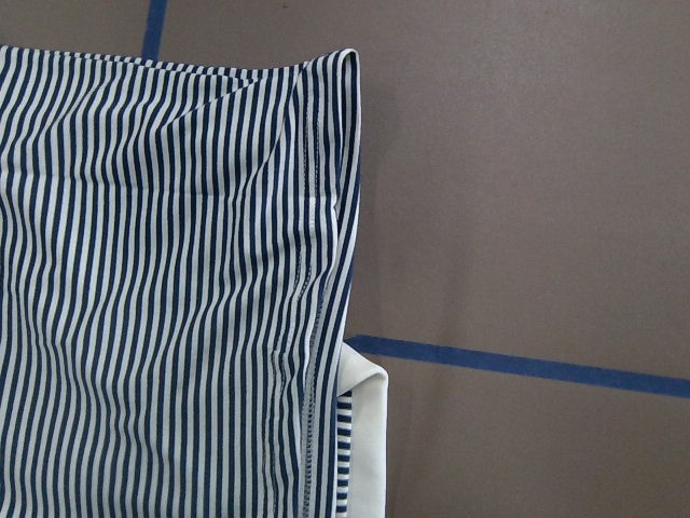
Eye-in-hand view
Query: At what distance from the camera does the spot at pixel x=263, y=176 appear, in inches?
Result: 10
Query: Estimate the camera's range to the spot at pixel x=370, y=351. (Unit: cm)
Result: 27
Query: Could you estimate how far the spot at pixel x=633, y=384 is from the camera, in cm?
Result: 27
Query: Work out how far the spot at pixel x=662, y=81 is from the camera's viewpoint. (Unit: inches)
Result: 11
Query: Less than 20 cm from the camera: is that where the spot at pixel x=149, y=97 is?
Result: No
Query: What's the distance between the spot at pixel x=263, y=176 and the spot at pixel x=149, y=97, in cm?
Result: 8
